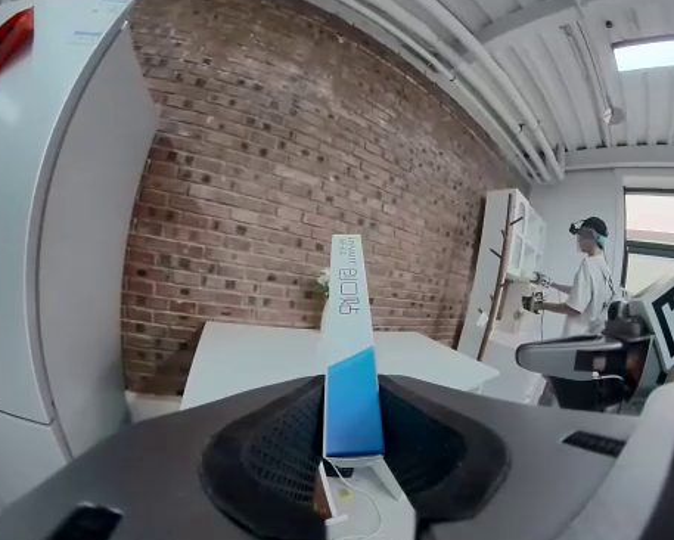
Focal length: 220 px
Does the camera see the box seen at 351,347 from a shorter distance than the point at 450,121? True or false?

true

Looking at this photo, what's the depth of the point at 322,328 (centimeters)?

About 102.9 cm.

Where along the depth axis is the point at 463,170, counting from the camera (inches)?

The depth is 56.6 in.

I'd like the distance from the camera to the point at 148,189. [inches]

Looks like 27.5 in.

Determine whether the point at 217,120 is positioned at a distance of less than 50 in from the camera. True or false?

true

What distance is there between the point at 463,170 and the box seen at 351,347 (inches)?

Somewhere around 71.1 in.

